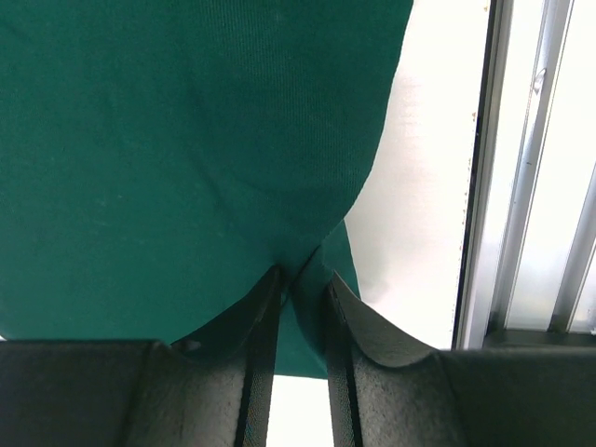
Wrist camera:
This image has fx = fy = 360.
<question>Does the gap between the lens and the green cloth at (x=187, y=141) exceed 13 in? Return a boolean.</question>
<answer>False</answer>
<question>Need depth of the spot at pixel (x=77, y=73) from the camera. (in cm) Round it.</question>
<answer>13 cm.</answer>
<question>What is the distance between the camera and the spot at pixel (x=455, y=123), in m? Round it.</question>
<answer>0.15 m.</answer>
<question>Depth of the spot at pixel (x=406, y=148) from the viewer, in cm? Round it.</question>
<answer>16 cm.</answer>
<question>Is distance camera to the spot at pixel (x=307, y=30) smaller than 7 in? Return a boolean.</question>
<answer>True</answer>
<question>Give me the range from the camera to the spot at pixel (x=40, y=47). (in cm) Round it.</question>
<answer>13 cm.</answer>
